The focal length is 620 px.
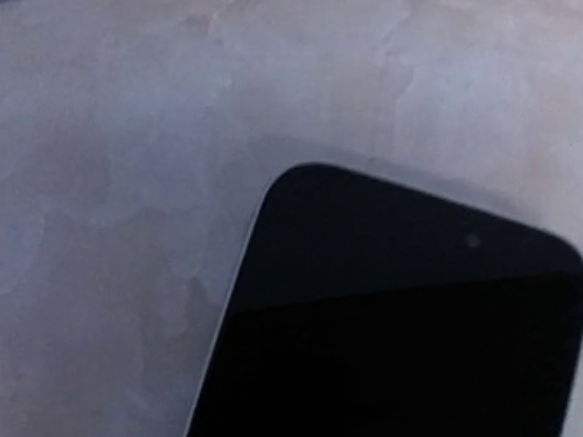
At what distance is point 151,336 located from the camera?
0.403ft

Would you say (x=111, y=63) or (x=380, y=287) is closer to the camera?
(x=380, y=287)

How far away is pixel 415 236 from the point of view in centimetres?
12.4

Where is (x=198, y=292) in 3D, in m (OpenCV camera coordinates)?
(-0.019, 0.015, 0.126)

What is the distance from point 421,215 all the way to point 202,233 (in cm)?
4.6

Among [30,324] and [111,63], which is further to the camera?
[111,63]

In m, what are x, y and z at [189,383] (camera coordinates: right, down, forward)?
(-0.021, 0.033, 0.120)

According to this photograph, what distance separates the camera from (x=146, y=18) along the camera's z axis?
14.8cm

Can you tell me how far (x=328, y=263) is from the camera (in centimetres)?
12.1

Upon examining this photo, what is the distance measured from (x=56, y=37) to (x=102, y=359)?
82 mm

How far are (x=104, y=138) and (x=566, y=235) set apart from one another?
10.7 cm

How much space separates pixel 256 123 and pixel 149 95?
0.03 metres

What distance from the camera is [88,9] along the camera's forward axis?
0.15 metres

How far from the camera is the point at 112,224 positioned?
13.0cm

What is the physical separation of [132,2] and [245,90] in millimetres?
41

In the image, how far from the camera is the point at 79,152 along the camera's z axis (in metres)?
0.14

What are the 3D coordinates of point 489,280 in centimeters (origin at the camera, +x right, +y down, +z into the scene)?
(4.0, 1.2, 12.1)

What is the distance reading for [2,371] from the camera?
0.394 ft

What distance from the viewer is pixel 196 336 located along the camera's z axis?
123 millimetres

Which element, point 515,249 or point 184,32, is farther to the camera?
point 184,32

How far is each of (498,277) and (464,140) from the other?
3.4 centimetres
